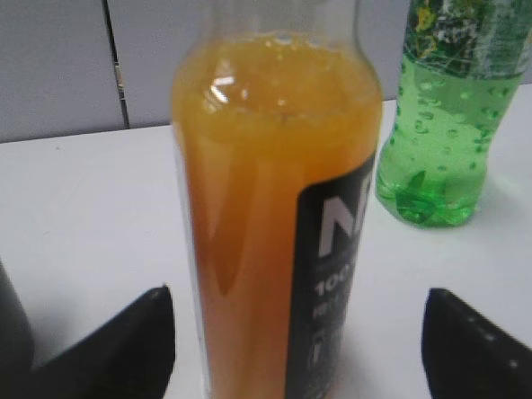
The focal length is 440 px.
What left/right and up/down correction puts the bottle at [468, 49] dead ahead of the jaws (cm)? 7.7 centimeters right, then 6.7 centimeters up.
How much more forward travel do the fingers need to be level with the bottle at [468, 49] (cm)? About 11.1 centimeters.
